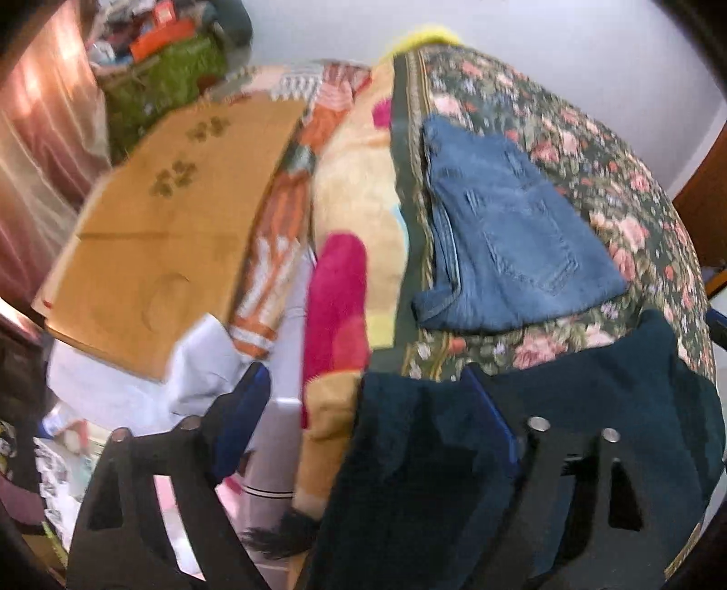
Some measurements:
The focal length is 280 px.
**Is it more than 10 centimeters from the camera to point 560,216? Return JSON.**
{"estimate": true}

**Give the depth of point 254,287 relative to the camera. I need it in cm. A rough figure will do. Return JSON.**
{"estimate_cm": 30}

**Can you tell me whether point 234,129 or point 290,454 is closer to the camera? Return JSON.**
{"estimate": "point 290,454"}

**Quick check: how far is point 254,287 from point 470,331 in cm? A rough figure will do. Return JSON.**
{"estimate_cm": 23}

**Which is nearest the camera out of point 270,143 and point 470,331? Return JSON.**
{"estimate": "point 470,331"}

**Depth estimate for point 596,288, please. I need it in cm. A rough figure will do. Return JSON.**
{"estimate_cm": 22}

